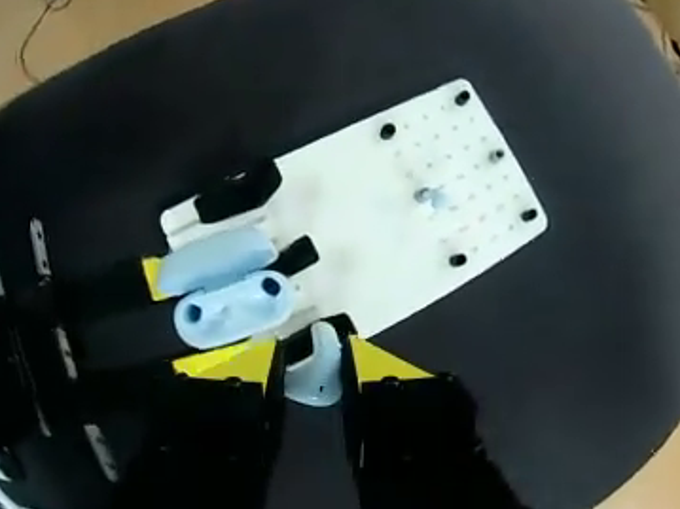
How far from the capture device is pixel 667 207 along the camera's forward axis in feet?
1.14

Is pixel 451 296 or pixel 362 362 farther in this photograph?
pixel 451 296

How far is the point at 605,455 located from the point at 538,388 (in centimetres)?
14.0

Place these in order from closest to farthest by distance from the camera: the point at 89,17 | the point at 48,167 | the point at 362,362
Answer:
the point at 362,362
the point at 48,167
the point at 89,17

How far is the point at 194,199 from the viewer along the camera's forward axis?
280mm

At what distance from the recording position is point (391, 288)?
0.31 m

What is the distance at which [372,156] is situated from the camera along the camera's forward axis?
31.8 centimetres

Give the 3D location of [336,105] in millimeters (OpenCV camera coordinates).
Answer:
(-3, -128, 326)

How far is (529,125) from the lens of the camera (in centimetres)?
34.0

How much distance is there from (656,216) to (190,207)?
475 mm

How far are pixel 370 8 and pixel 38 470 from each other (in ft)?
1.88

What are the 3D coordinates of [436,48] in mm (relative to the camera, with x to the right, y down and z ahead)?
(95, -195, 339)

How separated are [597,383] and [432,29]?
38.9 centimetres

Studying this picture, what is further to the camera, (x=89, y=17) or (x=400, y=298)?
(x=89, y=17)

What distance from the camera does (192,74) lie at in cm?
31.8

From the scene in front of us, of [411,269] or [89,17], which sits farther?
[89,17]

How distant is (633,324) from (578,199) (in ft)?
0.49

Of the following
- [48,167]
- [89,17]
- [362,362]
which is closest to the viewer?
[362,362]

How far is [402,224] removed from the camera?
31.4 centimetres

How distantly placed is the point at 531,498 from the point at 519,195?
11.78 inches

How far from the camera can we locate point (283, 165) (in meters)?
0.31

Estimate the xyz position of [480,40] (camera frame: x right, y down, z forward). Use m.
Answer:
(0.144, -0.211, 0.344)

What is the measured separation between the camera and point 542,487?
0.31 meters
